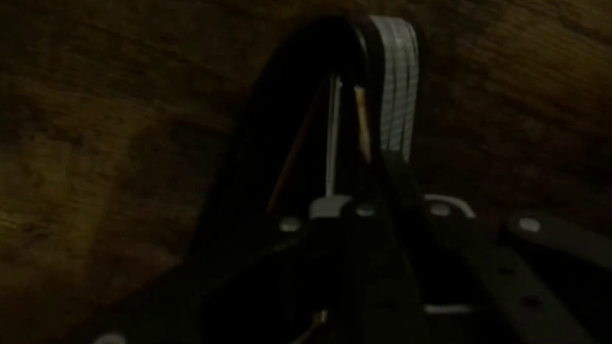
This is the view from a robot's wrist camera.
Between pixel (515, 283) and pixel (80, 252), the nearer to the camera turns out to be pixel (515, 283).
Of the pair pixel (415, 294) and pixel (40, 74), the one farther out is pixel (40, 74).
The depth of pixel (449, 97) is 9.8 inches.
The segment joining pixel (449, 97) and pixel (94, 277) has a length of 7.5 inches.
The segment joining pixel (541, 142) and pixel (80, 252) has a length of 8.8 inches.
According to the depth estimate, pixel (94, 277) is 10.3 inches from the camera.
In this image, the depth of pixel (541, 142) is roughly 10.2 inches.
